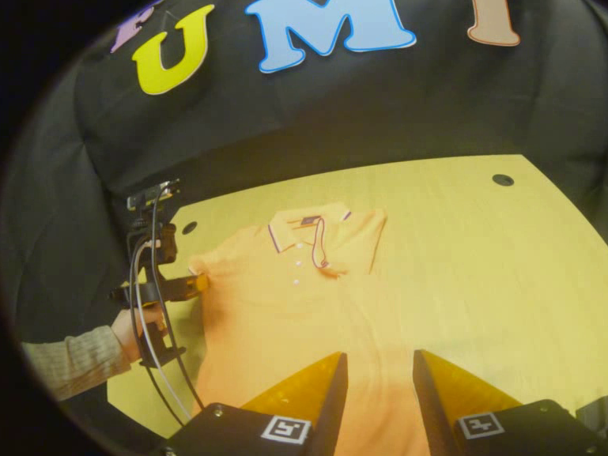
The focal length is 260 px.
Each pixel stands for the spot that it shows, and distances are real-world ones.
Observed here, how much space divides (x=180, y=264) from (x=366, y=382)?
537 millimetres

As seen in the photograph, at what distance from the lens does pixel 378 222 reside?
1.511ft

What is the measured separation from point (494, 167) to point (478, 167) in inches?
1.84

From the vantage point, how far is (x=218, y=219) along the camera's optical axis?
71.1cm

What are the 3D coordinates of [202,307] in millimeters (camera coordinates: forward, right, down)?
(452, -211, 165)

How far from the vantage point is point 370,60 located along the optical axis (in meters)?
0.458

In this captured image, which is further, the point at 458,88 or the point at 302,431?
the point at 458,88

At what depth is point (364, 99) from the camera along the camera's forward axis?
54.2cm

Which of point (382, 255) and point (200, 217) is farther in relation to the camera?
point (200, 217)

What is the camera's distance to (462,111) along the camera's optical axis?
0.499 m

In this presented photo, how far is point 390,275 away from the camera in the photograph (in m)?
0.372

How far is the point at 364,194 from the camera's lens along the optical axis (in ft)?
1.916

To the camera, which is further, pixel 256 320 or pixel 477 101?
pixel 477 101

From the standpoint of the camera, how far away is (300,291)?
40.2 cm

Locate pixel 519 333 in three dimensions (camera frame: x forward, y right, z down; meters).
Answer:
(0.211, 0.269, 0.156)

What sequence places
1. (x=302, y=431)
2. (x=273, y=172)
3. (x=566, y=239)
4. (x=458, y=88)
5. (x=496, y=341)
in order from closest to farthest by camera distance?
(x=302, y=431)
(x=496, y=341)
(x=566, y=239)
(x=458, y=88)
(x=273, y=172)

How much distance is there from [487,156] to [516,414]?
77.1 centimetres

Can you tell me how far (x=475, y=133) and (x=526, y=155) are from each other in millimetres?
201

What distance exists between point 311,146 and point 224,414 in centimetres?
69.0

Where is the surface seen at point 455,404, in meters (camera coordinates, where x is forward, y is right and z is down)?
(0.064, 0.055, 0.081)

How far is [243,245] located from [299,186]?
10.28 inches

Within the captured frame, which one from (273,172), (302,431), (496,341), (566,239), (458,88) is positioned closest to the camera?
(302,431)

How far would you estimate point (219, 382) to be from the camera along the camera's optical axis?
31.2cm
